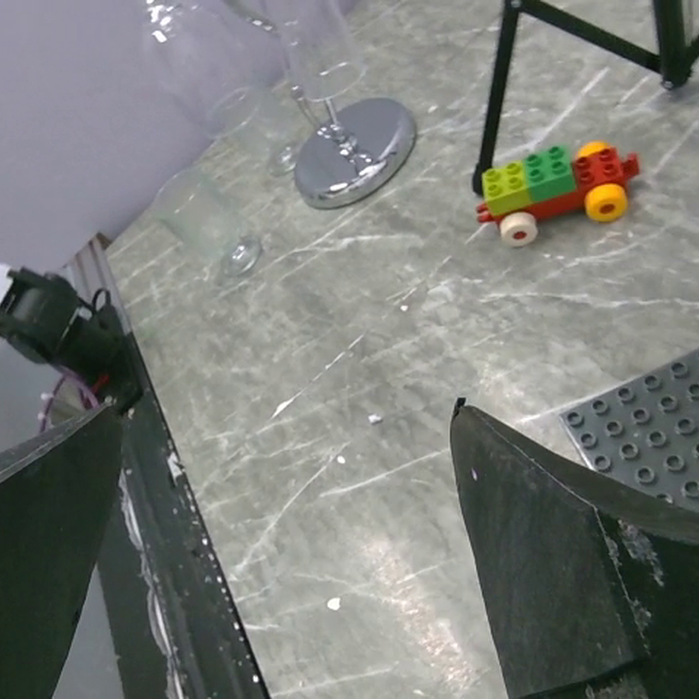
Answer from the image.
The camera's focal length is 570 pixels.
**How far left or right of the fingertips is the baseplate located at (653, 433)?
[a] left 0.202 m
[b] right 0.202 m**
b

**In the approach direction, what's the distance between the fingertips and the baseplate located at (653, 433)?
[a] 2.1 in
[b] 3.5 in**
b

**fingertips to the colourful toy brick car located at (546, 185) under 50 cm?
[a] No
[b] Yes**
b

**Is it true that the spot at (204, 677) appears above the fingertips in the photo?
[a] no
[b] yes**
a

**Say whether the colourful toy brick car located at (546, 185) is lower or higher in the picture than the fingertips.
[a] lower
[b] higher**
b

